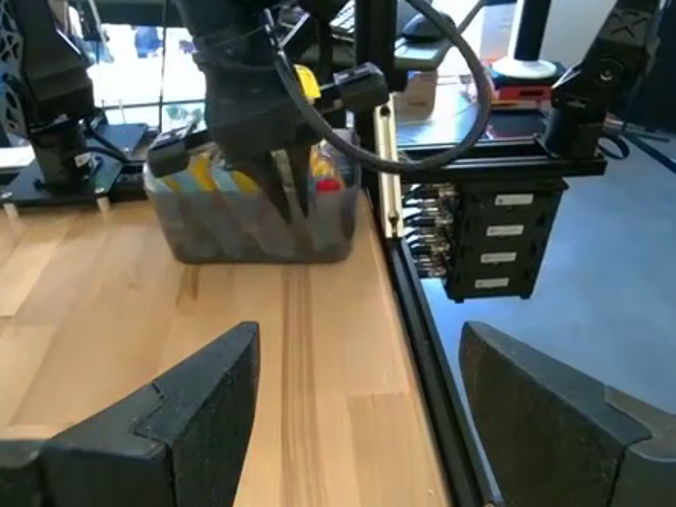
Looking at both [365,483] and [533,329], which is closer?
[365,483]

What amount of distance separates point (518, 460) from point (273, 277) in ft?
1.27

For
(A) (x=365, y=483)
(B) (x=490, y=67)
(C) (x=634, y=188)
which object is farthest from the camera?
(B) (x=490, y=67)

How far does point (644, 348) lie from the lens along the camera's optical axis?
1.45 meters

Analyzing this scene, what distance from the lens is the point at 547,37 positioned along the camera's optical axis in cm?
258.0

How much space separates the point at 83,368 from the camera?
0.37 m

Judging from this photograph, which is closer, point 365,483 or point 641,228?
point 365,483

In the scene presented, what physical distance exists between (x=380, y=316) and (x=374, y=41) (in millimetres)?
274

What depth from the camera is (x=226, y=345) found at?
0.295 ft

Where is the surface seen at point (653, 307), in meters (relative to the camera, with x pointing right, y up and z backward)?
(0.989, -0.170, -1.591)

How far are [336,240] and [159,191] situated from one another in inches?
6.46

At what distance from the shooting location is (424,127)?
256.6cm

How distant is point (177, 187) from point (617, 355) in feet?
4.64

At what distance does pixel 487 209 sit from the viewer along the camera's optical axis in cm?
61.7

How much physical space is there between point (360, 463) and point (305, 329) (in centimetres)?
12.5

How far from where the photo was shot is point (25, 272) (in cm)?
46.3

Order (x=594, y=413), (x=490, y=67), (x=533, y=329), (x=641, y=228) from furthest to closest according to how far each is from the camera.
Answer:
(x=490, y=67), (x=641, y=228), (x=533, y=329), (x=594, y=413)

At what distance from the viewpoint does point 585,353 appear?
1434mm

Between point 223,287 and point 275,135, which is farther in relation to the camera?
point 223,287

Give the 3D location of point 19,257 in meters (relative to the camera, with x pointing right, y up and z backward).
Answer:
(-0.326, -0.004, -0.484)

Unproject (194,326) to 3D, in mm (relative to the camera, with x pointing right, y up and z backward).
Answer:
(-121, -61, -408)

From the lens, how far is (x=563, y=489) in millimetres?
71

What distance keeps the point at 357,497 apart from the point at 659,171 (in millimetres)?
2584
